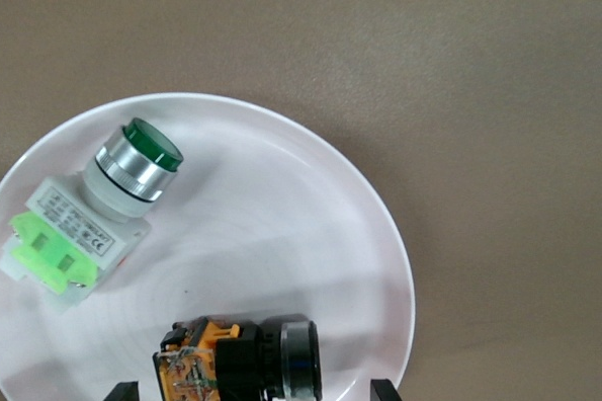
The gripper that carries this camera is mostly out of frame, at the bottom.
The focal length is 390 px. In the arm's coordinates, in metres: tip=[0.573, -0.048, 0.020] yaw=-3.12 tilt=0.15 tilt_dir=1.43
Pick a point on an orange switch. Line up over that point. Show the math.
Orange switch: pixel (237, 371)
Going straight down, the gripper lands at: (254, 387)
Gap right in the picture ≈ -0.007 m
Gap up in the picture ≈ 0.009 m
Picture right, in the arm's axes = (cos(yaw), sin(yaw)) = (cos(-3.12), sin(-3.12)) = (-1.000, -0.022)
Picture up, in the arm's axes = (-sin(yaw), cos(yaw)) = (0.022, -1.000)
Move = gap right · picture right + gap up · picture up = -0.007 · (-1.000, -0.022) + 0.009 · (0.022, -1.000) = (0.007, -0.009) m
New position = tip + move = (0.573, -0.048) + (0.007, -0.009) = (0.580, -0.057) m
Length of the move = √(0.007² + (-0.009)²) = 0.011 m
Lined up to begin with (within 0.02 m)? 0.011 < 0.02, so yes
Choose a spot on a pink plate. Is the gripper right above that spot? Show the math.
Pink plate: pixel (288, 203)
Going straight down, the gripper lands at: (254, 387)
Gap right in the picture ≈ 0.015 m
Gap up in the picture ≈ 0.074 m
Picture right, in the arm's axes = (cos(yaw), sin(yaw)) = (cos(-3.12), sin(-3.12)) = (-1.000, -0.022)
Picture up, in the arm's axes = (-sin(yaw), cos(yaw)) = (0.022, -1.000)
Move = gap right · picture right + gap up · picture up = 0.015 · (-1.000, -0.022) + 0.074 · (0.022, -1.000) = (-0.013, -0.074) m
New position = tip + move = (0.573, -0.048) + (-0.013, -0.074) = (0.560, -0.122) m
Length of the move = √((-0.013)² + (-0.074)²) = 0.075 m
Lined up (within 0.02 m)? 0.075 ≥ 0.02, so no
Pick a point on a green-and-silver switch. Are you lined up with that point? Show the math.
Green-and-silver switch: pixel (106, 207)
Going straight down, the gripper lands at: (254, 387)
Gap right in the picture ≈ -0.051 m
Gap up in the picture ≈ 0.076 m
Picture right, in the arm's axes = (cos(yaw), sin(yaw)) = (cos(-3.12), sin(-3.12)) = (-1.000, -0.022)
Picture up, in the arm's axes = (-sin(yaw), cos(yaw)) = (0.022, -1.000)
Move = gap right · picture right + gap up · picture up = -0.051 · (-1.000, -0.022) + 0.076 · (0.022, -1.000) = (0.053, -0.075) m
New position = tip + move = (0.573, -0.048) + (0.053, -0.075) = (0.626, -0.123) m
Length of the move = √(0.053² + (-0.075)²) = 0.092 m
Lined up (within 0.02 m)? 0.092 ≥ 0.02, so no
